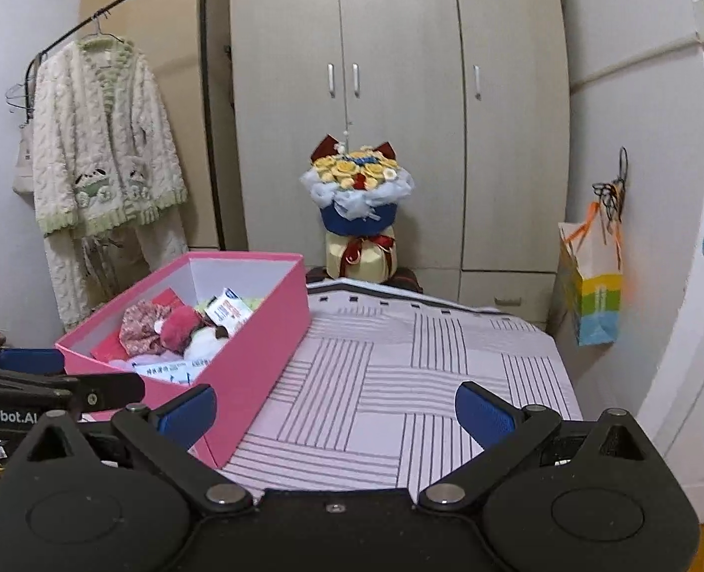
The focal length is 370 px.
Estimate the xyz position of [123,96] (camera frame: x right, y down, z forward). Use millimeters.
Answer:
(-739, -635, 934)

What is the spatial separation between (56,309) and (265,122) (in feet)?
4.242

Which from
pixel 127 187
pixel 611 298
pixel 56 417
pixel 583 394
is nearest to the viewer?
pixel 56 417

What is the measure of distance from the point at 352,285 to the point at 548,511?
656mm

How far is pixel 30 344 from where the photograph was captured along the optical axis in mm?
1174

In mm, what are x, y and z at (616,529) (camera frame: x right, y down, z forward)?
(44, 39, 39)

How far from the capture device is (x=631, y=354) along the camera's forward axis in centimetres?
62.7

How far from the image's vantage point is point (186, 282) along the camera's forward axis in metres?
0.555

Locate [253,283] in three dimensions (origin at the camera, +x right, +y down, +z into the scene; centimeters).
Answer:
(-14.8, -0.5, 54.6)

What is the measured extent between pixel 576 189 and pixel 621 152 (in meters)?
0.333

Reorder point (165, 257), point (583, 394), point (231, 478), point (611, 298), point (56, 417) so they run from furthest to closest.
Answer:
point (165, 257) → point (583, 394) → point (611, 298) → point (231, 478) → point (56, 417)

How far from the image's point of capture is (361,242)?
96.6 centimetres

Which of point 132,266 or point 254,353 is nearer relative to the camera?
point 254,353

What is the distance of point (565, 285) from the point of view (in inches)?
33.57

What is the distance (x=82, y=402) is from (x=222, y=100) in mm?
1395

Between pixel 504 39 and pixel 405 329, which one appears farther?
pixel 504 39

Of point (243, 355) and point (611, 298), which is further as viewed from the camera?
point (611, 298)

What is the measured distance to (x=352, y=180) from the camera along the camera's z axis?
0.850 metres

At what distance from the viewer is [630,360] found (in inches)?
24.75

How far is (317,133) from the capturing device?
1.060 m

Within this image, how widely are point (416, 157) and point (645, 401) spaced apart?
886 mm

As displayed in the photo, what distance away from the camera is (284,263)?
1.703 ft

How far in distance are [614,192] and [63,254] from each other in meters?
1.496
